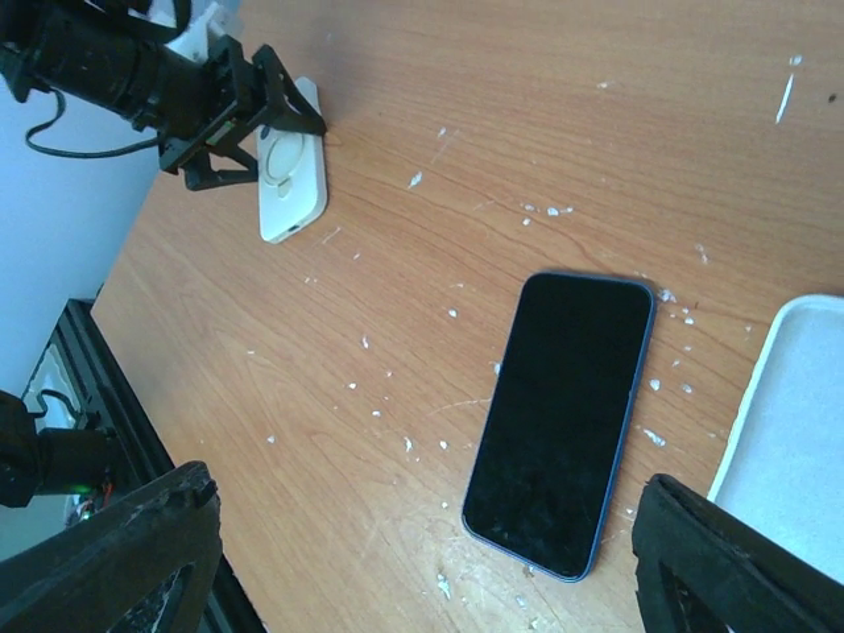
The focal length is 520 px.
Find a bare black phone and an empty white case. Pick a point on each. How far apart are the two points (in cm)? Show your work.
Bare black phone: pixel (561, 422), depth ≈ 25.6 cm
Empty white case: pixel (791, 422), depth ≈ 20.6 cm
Offset in the image plane ≈ 8.1 cm
Depth offset = 25.6 - 20.6 = 5.0 cm
Straight-line distance = √(offset in the image plane² + depth offset²) = √(8.1² + 5.0²) = 9.5 cm
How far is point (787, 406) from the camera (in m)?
0.207
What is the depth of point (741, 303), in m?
0.229
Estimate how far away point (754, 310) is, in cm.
22.5
